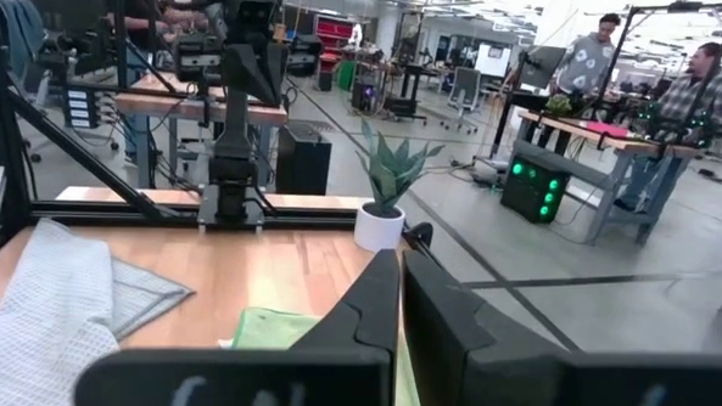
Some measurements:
pixel x=701, y=243 z-depth ... 11.2 feet.
pixel x=490, y=152 z-depth ... 14.0 feet.
pixel x=479, y=26 z-depth ... 15.9 feet.
pixel x=687, y=229 z-depth ... 12.0 feet.
pixel x=698, y=133 z-depth ... 9.4 feet.
